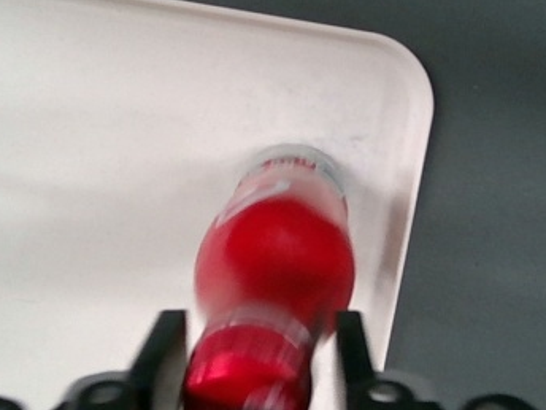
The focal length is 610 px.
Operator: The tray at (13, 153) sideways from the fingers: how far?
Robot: 0.131 metres left.
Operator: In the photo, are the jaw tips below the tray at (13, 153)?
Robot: Yes.
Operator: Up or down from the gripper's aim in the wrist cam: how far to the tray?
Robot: 0.024 metres up.
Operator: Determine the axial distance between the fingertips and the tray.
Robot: 0.158 metres.
